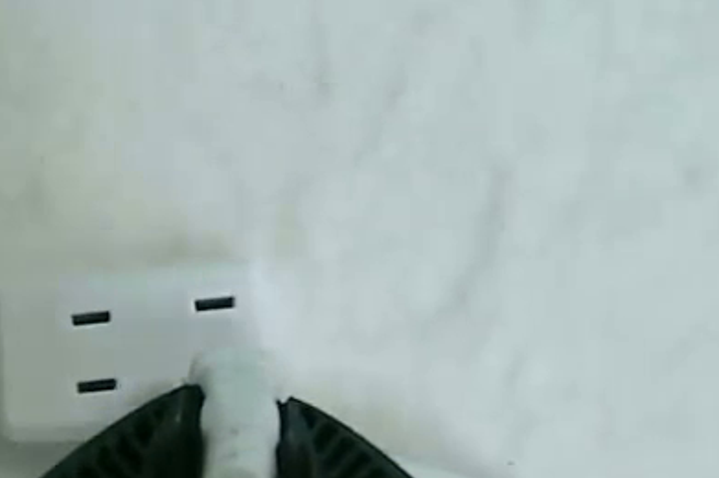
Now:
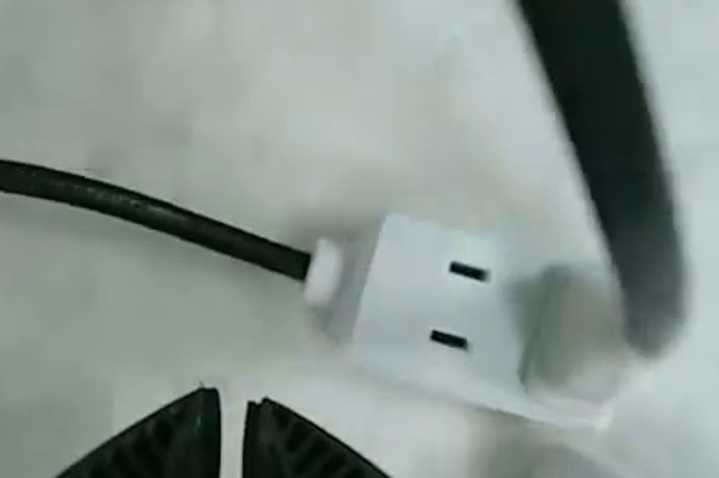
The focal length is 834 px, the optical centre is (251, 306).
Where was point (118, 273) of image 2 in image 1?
out of view
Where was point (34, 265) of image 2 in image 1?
out of view
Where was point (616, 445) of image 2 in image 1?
hidden
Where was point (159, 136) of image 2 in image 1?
out of view
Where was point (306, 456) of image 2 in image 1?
on the gripper
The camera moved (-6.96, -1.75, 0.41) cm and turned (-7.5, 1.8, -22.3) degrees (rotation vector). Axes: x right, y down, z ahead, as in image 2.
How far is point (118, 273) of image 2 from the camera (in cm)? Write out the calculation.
Match in image 1: out of view, so can't triangulate
Estimated depth ≈ 16.2 cm
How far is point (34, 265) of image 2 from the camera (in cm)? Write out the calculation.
Match in image 1: out of view, so can't triangulate
Estimated depth ≈ 16.1 cm
